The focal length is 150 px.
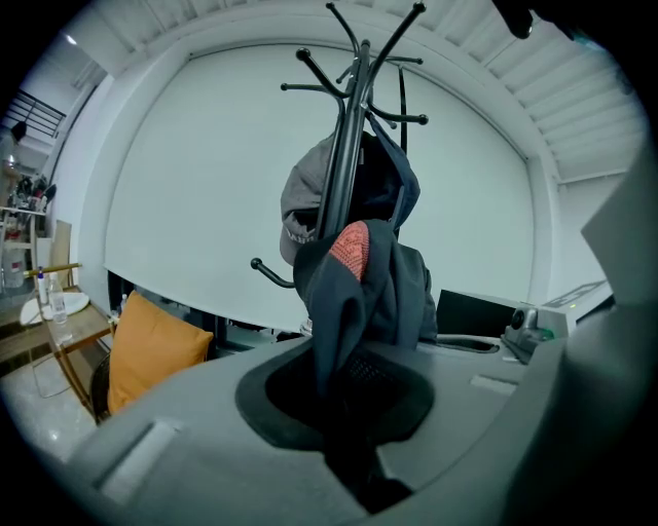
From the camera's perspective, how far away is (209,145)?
1.682 feet

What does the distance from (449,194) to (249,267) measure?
3.301 ft

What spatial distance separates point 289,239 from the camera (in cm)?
30.6

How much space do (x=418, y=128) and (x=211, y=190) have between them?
108.1 cm

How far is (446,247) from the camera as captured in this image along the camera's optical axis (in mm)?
651

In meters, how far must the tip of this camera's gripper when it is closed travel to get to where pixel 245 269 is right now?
0.56

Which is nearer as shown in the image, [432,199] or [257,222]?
[257,222]

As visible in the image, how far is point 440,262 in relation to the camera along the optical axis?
25.57 inches

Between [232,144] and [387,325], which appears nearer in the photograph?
[387,325]

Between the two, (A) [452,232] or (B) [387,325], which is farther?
(A) [452,232]

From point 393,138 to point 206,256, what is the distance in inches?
39.62

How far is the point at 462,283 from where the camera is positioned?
0.67m

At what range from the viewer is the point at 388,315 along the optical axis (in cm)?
10.7

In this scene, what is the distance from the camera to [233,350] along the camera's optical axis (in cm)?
75.2

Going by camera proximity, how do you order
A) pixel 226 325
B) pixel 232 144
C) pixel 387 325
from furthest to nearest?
pixel 226 325
pixel 232 144
pixel 387 325

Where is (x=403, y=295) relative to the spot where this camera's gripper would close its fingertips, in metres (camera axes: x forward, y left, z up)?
(0.001, -0.049, 0.027)

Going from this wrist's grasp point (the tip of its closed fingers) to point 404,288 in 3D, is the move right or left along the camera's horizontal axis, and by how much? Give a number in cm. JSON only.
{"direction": "right", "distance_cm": 5.0}

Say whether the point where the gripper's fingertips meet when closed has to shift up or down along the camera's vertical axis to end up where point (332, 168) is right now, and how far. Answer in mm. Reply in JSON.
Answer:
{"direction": "up", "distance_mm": 192}

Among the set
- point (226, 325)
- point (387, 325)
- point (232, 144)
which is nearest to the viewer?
point (387, 325)

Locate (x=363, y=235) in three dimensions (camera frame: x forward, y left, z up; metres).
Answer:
(0.102, -0.023, 0.017)

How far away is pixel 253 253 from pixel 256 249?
2.0cm

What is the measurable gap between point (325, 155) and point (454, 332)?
0.57 meters

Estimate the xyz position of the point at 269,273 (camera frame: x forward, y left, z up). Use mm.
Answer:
(251, 99, -22)

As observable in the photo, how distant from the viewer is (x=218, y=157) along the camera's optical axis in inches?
20.61

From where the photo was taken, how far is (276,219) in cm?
56.4

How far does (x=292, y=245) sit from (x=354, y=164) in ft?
0.61

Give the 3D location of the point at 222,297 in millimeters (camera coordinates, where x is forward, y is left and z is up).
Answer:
(551, 432, -150)
